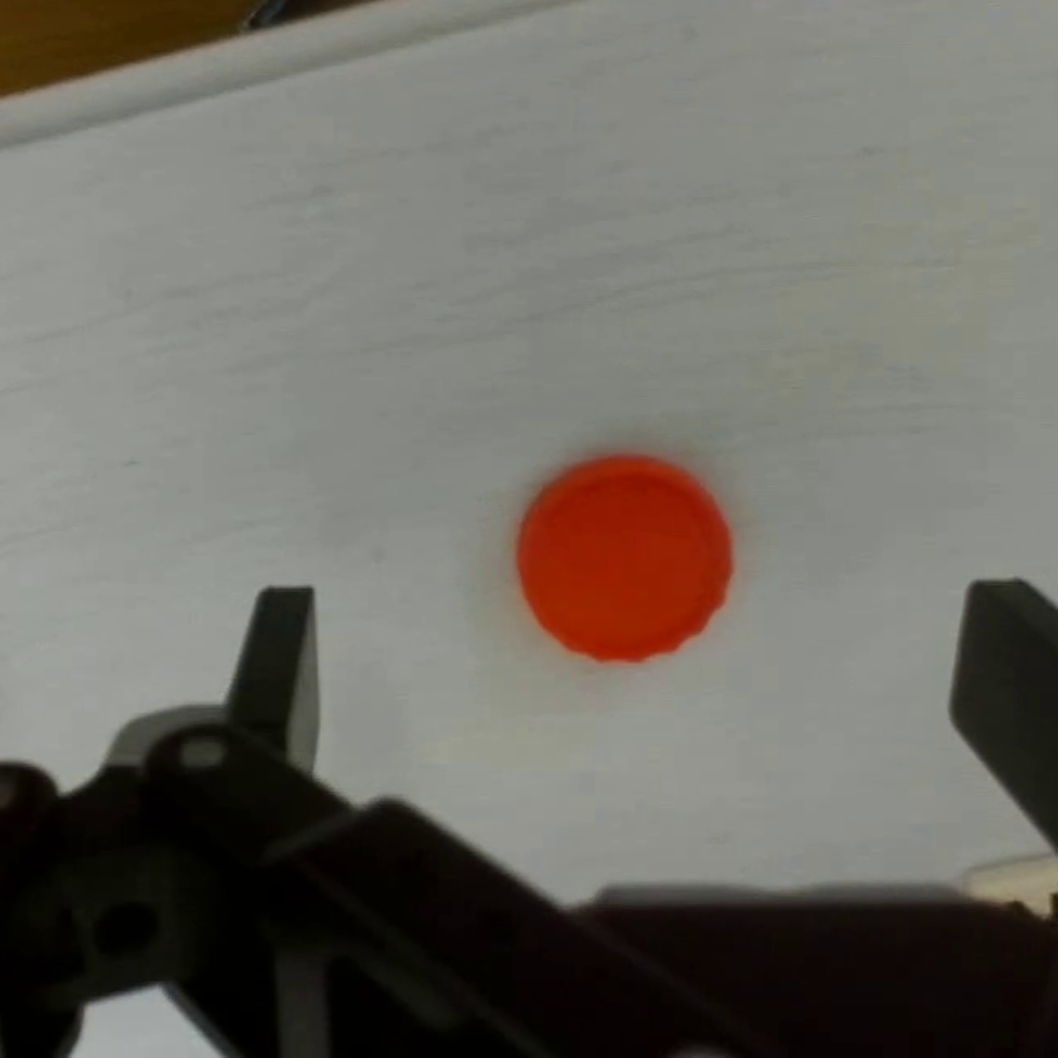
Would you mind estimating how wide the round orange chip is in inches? 1.3
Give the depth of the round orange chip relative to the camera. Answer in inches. 7.2
